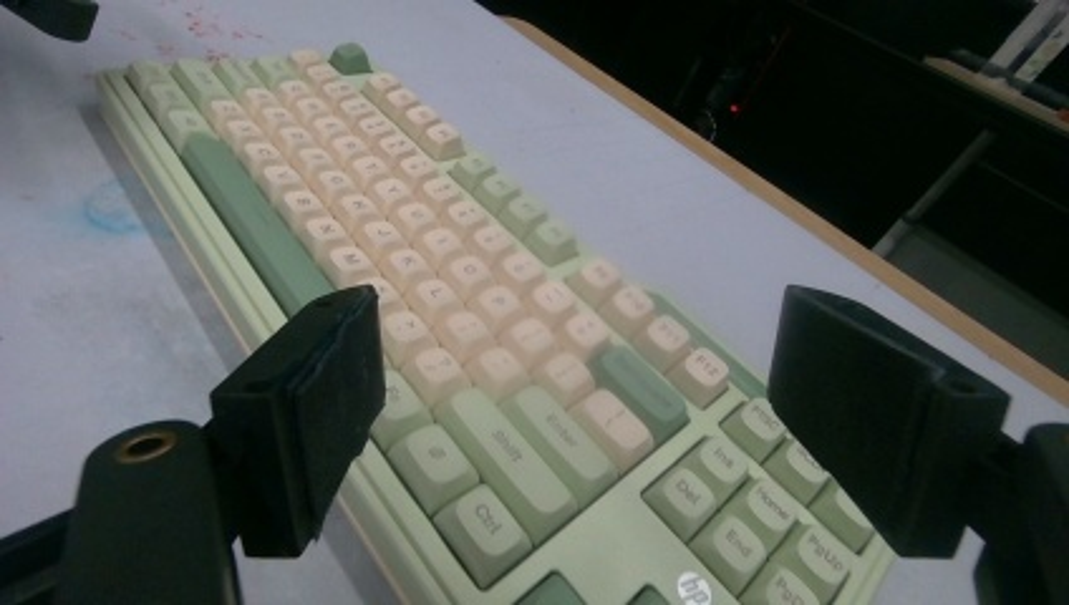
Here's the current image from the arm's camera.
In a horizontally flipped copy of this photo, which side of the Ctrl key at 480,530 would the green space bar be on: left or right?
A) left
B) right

B

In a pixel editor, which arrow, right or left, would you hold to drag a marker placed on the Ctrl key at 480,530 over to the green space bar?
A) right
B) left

B

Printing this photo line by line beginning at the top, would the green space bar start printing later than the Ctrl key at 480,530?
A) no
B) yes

A

